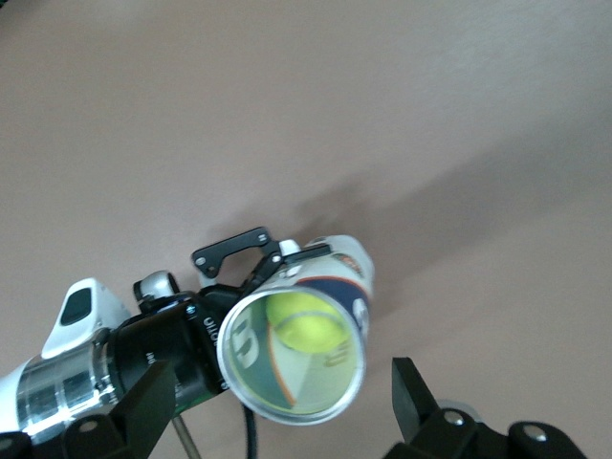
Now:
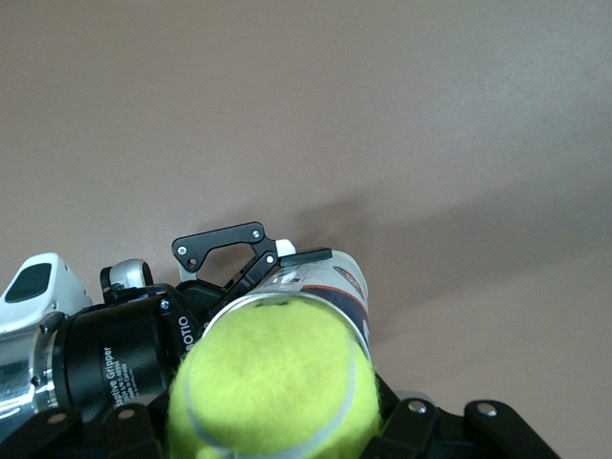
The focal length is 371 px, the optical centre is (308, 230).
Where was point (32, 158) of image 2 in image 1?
[53, 194]
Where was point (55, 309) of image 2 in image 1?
[102, 325]
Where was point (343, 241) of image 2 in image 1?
[344, 224]
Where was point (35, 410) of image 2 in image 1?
[101, 410]
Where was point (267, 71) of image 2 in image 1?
[244, 78]
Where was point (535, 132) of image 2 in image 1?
[504, 92]
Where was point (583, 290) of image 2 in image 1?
[571, 232]
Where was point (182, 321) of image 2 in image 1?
[208, 321]
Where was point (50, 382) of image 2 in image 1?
[109, 386]
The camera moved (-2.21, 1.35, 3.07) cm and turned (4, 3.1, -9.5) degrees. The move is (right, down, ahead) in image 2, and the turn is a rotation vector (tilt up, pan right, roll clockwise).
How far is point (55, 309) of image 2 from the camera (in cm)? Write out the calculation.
Match in image 1: (102, 325)
Lens distortion: small
With the camera's turn undone = (102, 325) rotated by (-4, -3.1, 9.5) degrees = (55, 318)
Disparity in y = 318 − 309 = 9 px, too small to triangulate
Depth ≈ 25.8 cm
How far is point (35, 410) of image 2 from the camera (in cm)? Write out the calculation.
Match in image 1: (101, 410)
Lens distortion: small
With the camera's turn undone = (101, 410) rotated by (-4, -3.1, 9.5) degrees = (35, 409)
Disparity in y = 409 − 410 = -1 px, too small to triangulate
Depth ≈ 20.6 cm
